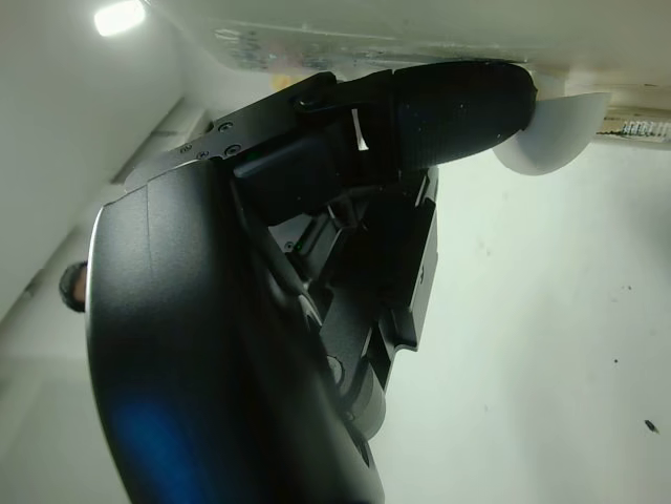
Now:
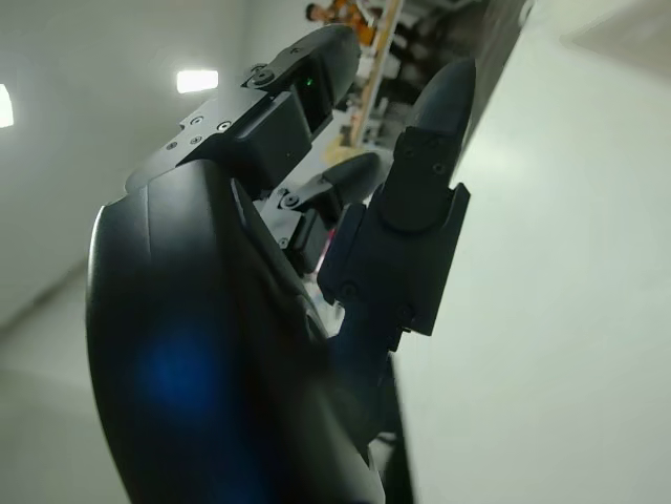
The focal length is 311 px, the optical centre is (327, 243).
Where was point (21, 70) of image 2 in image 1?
out of view
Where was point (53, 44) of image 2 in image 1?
out of view
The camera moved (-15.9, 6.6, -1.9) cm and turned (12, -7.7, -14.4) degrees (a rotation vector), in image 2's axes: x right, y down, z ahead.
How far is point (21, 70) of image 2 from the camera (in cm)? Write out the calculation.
In image 1: out of view, so can't triangulate
Estimated depth ≈ 229.6 cm
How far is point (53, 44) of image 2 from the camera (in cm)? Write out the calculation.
In image 1: out of view, so can't triangulate
Estimated depth ≈ 241.6 cm
